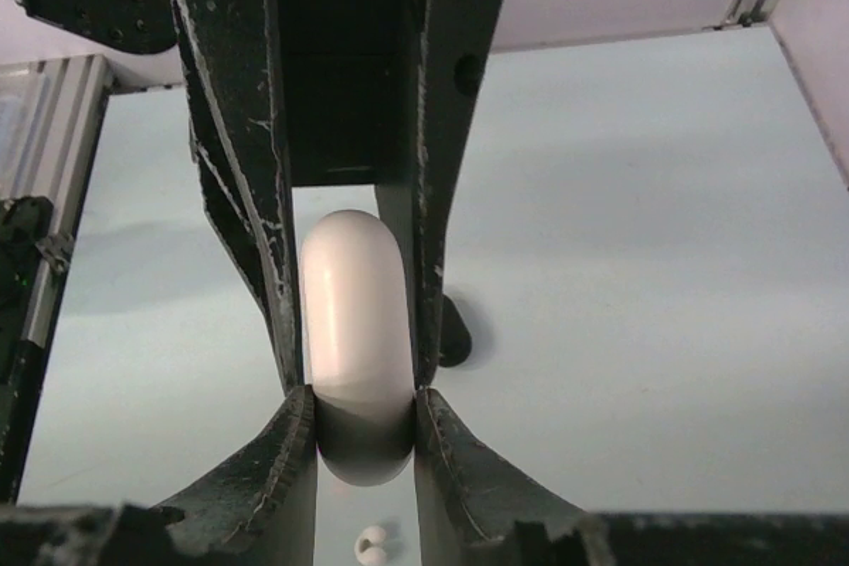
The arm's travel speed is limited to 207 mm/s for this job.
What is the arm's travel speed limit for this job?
The arm's travel speed limit is 207 mm/s.
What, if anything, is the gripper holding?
The gripper is holding a smooth white object with rounded ends, shaped like a capsule.
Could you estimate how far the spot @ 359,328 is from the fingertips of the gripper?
2.3cm.
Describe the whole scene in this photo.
A black, scuffed gripper holds a smooth white capsule-shaped object above a pale, mostly bare surface. A dark rounded object is partly hidden behind the gripper, and a small white item lies near the bottom. A metal rail with dark parts runs along the left side, and pinkish-white walls show at the top.
